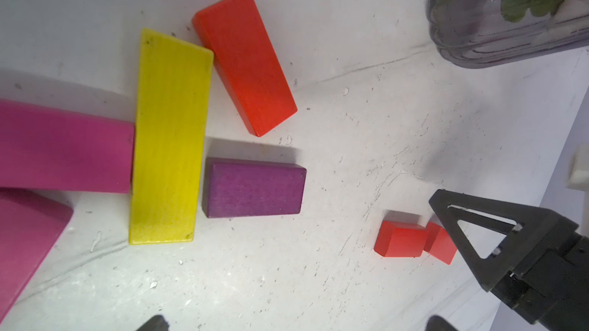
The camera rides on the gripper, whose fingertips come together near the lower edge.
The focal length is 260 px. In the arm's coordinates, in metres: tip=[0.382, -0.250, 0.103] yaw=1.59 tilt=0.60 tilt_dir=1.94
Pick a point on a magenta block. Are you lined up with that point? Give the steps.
Magenta block: at (5, 143)
Spot straight below the gripper: (230, 239)
Offset right in the picture ≈ -0.080 m
Offset up in the picture ≈ 0.064 m
Picture right, in the arm's axes = (cos(yaw), sin(yaw)) = (cos(1.59), sin(1.59)) = (-0.019, 1.000)
Picture up, in the arm's axes = (-sin(yaw), cos(yaw)) = (-1.000, -0.019)
Move = offset right × picture right + offset up × picture up = -0.080 × (-0.019, 1.000) + 0.064 × (-1.000, -0.019) = (-0.062, -0.081) m
Target = tip + move = (0.382, -0.250) + (-0.062, -0.081) = (0.320, -0.331) m
Distance to move = √((-0.062)² + (-0.081)²) = 0.102 m
Lined up (within 0.02 m)? 0.102 ≥ 0.02, so no
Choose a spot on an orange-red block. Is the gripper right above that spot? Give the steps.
Orange-red block: at (230, 26)
Spot straight below the gripper: (230, 239)
Offset right in the picture ≈ 0.003 m
Offset up in the picture ≈ 0.109 m
Picture right, in the arm's axes = (cos(yaw), sin(yaw)) = (cos(1.59), sin(1.59)) = (-0.019, 1.000)
Picture up, in the arm's axes = (-sin(yaw), cos(yaw)) = (-1.000, -0.019)
Move = offset right × picture right + offset up × picture up = 0.003 × (-0.019, 1.000) + 0.109 × (-1.000, -0.019) = (-0.109, 0.001) m
Target = tip + move = (0.382, -0.250) + (-0.109, 0.001) = (0.273, -0.249) m
Distance to move = √((-0.109)² + 0.001²) = 0.109 m
Lined up (within 0.02 m)? 0.109 ≥ 0.02, so no
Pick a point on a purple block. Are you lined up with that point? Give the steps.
Purple block: at (253, 188)
Spot straight below the gripper: (230, 239)
Offset right in the picture ≈ 0.012 m
Offset up in the picture ≈ 0.033 m
Picture right, in the arm's axes = (cos(yaw), sin(yaw)) = (cos(1.59), sin(1.59)) = (-0.019, 1.000)
Picture up, in the arm's axes = (-sin(yaw), cos(yaw)) = (-1.000, -0.019)
Move = offset right × picture right + offset up × picture up = 0.012 × (-0.019, 1.000) + 0.033 × (-1.000, -0.019) = (-0.033, 0.011) m
Target = tip + move = (0.382, -0.250) + (-0.033, 0.011) = (0.349, -0.239) m
Distance to move = √((-0.033)² + 0.011²) = 0.035 m
Lined up (within 0.02 m)? 0.035 ≥ 0.02, so no
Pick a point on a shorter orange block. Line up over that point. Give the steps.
Shorter orange block: at (401, 239)
Spot straight below the gripper: (230, 239)
Offset right in the picture ≈ 0.153 m
Offset up in the picture ≈ -0.037 m
Picture right, in the arm's axes = (cos(yaw), sin(yaw)) = (cos(1.59), sin(1.59)) = (-0.019, 1.000)
Picture up, in the arm's axes = (-sin(yaw), cos(yaw)) = (-1.000, -0.019)
Move = offset right × picture right + offset up × picture up = 0.153 × (-0.019, 1.000) + (-0.037) × (-1.000, -0.019) = (0.034, 0.154) m
Target = tip + move = (0.382, -0.250) + (0.034, 0.154) = (0.416, -0.096) m
Distance to move = √(0.034² + 0.154²) = 0.158 m
Lined up before moving (within 0.02 m)? 0.158 ≥ 0.02, so no
